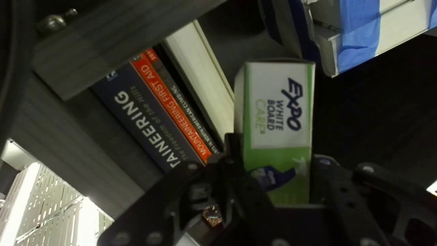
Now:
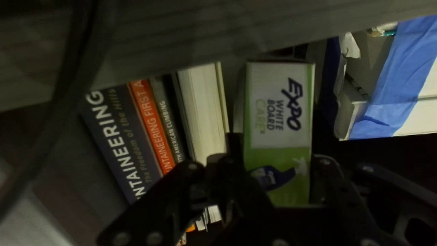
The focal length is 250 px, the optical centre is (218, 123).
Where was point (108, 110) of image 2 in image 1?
[135, 105]
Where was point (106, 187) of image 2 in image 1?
[153, 175]
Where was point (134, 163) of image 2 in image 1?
[169, 146]
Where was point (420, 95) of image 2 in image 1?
[381, 10]
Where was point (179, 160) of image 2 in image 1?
[202, 134]
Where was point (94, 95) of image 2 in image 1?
[120, 96]
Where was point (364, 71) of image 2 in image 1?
[326, 9]
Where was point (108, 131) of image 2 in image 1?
[140, 123]
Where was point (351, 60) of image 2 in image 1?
[312, 4]
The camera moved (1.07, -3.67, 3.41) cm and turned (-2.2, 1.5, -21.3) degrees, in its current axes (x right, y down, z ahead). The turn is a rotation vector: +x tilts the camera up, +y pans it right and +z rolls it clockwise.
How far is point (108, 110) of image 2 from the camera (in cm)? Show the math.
In image 1: (135, 105)
Lens distortion: small
With the camera's turn undone = (135, 105) rotated by (2.2, -1.5, 21.3) degrees = (142, 65)
Disparity in y = 65 − 110 = -45 px
Pixels from centre = 65 − 123 = -58 px
Depth = (focal length × move down − pixels from centre × move ahead) ÷ disparity = (250 × (-3.67) − (-58) × 3.41) ÷ (-45) = (-917.5 − (-197.78)) ÷ (-45) = -719.72 ÷ (-45) = 16.0 cm
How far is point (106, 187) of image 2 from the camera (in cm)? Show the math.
In image 1: (153, 175)
Lens distortion: small
With the camera's turn undone = (153, 175) rotated by (2.2, -1.5, 21.3) degrees = (134, 137)
Disparity in y = 137 − 187 = -50 px
Pixels from centre = 137 − 123 = 14 px
Depth = (focal length × move down − pixels from centre × move ahead) ÷ disparity = (250 × (-3.67) − 14 × 3.41) ÷ (-50) = (-917.5 − 47.74) ÷ (-50) = -965.24 ÷ (-50) = 19.3 cm
